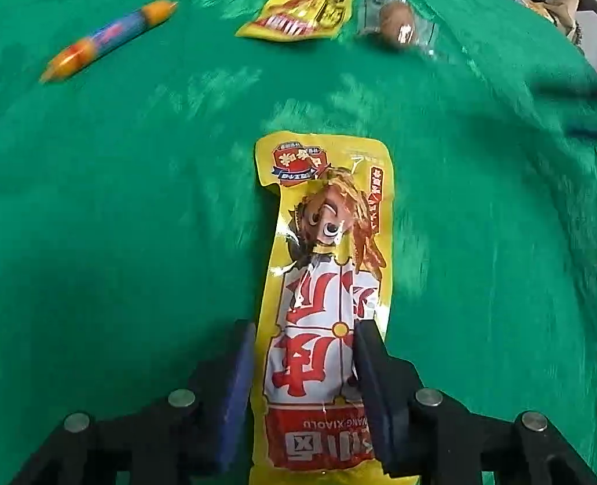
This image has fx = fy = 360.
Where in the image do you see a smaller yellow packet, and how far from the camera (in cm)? x=301, y=10, 20.9 centimetres
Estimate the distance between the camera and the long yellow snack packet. about 12.3 centimetres
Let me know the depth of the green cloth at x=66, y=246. about 12.2 centimetres
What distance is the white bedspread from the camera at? not in the image
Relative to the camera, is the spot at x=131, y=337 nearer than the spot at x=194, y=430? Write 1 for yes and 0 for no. 0
